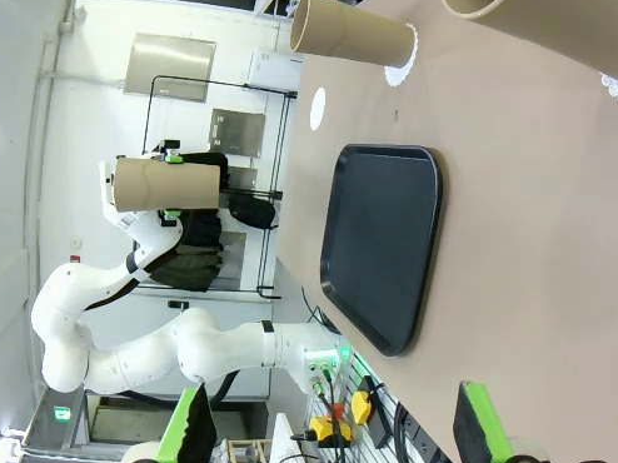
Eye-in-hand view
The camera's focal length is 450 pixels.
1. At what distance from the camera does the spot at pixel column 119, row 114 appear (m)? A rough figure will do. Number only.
3.97
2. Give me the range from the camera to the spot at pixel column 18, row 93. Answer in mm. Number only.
3004
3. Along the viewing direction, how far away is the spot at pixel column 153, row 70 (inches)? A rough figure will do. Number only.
156
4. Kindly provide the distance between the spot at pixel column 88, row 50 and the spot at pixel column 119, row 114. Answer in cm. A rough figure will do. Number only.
73
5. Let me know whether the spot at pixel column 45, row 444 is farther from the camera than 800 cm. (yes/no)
No.
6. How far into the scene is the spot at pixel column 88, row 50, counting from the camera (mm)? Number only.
3746
